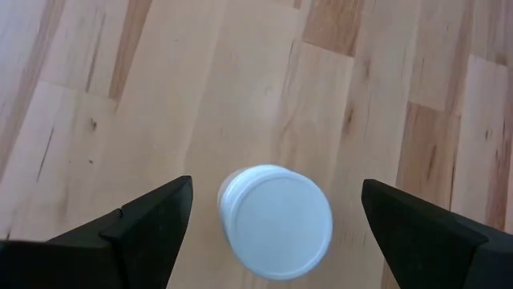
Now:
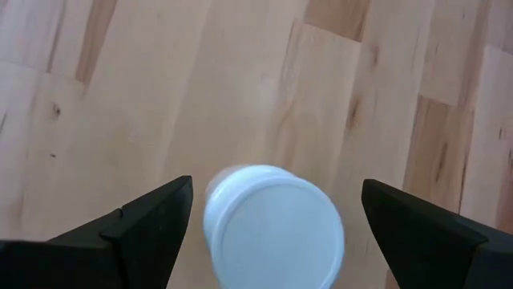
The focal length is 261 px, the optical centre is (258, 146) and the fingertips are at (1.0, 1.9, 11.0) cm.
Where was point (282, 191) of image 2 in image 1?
[281, 183]
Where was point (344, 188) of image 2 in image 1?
[341, 187]
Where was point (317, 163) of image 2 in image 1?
[317, 166]
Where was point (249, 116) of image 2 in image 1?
[256, 125]
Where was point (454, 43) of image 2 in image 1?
[439, 54]
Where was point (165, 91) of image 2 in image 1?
[183, 105]
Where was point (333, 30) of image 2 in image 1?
[328, 48]
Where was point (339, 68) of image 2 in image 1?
[335, 81]
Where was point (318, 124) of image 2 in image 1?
[317, 132]
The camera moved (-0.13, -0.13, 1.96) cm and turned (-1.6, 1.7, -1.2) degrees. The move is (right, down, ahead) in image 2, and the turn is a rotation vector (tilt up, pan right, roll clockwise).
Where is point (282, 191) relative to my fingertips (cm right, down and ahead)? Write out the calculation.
Match in image 1: (281, 183)
Lens distortion: small
Without the rotation = (281, 183) rotated by (1.6, -1.7, 1.2) degrees = (272, 176)
Shift in y = 176 - 191 = -15 px
Pixels from centre = 176 - 146 = 30 px
Depth = (focal length · move down - pixels from centre · move ahead) / shift = (261 · (-0.13) - 30 · 1.96) / (-15) = (-33.93 - 58.8) / (-15) = -92.73 / (-15) = 6.2 cm
Right of the camera = (x - centre x) · depth / focal length = (282 - 258) · 6.2 / 261 = 0.6 cm
Down from the camera = (y - centre y) · depth / focal length = (191 - 146) · 6.2 / 261 = 1.1 cm
Offset = (right, down, depth) - fingertips = (0.6, 1.1, 6.2) - (1.0, 1.9, 11.0) = (-0.4, -0.8, -4.8) cm
Is that point where the fingertips would close? no
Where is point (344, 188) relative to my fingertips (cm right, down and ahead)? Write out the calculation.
Match in image 1: (341, 187)
Lens distortion: small
Without the rotation = (341, 187) rotated by (1.6, -1.7, 1.2) degrees = (331, 181)
Shift in x = 331 - 344 = -13 px
Pixels from centre = 331 - 258 = 73 px
Depth = (focal length · move right - pixels from centre · move ahead) / shift = (261 · (-0.13) - 73 · 1.96) / (-13) = (-33.93 - 143.08) / (-13) = -177.01 / (-13) = 13.6 cm
Right of the camera = (x - centre x) · depth / focal length = (344 - 258) · 13.6 / 261 = 4.5 cm
Down from the camera = (y - centre y) · depth / focal length = (188 - 146) · 13.6 / 261 = 2.2 cm
Offset = (right, down, depth) - fingertips = (4.5, 2.2, 13.6) - (1.0, 1.9, 11.0) = (3.5, 0.3, 2.6) cm
Is that point where the fingertips would close? no
